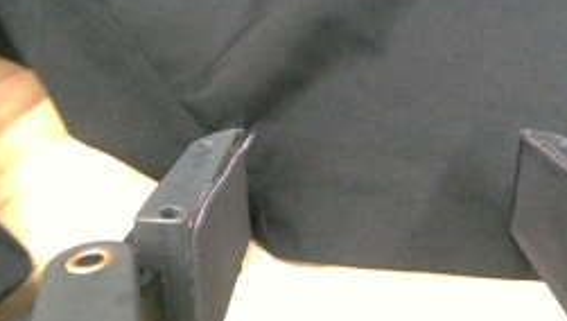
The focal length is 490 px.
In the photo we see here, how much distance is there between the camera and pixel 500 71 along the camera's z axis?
0.165 metres

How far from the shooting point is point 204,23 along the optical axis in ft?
0.551

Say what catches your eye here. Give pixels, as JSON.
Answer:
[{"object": "trouser hem", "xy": [382, 249]}]

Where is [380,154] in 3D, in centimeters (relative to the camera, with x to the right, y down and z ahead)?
(3.2, -0.2, 15.8)

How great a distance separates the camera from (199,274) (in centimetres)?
7.4

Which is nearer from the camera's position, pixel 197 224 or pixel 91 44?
pixel 197 224

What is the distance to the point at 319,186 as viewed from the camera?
0.151 meters

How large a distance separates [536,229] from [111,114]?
115mm

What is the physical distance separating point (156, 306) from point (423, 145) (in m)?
0.109

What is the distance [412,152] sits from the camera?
157mm

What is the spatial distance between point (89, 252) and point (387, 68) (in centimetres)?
12.2

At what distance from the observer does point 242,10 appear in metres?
0.170

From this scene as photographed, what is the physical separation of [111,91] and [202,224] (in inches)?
3.37

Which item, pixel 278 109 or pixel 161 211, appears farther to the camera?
pixel 278 109

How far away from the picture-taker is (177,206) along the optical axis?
0.248 ft

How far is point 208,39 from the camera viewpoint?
0.544 feet

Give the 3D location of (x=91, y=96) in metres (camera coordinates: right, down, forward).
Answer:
(-0.055, -0.019, 0.146)
